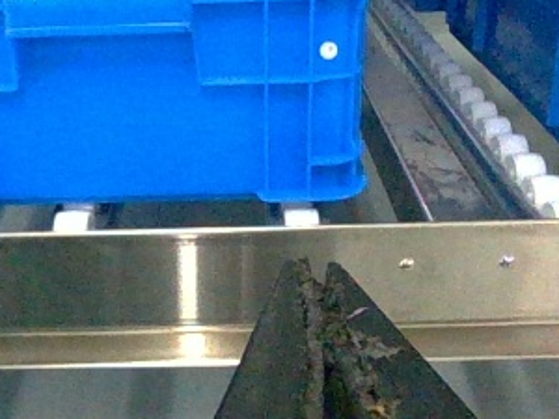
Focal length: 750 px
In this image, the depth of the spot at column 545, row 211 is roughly 464 mm.
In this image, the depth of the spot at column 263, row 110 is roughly 447 mm.
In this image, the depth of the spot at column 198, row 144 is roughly 453 mm.
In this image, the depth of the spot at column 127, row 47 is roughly 417 mm.
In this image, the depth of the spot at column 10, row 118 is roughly 436 mm.
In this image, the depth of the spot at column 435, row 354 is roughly 467 mm.
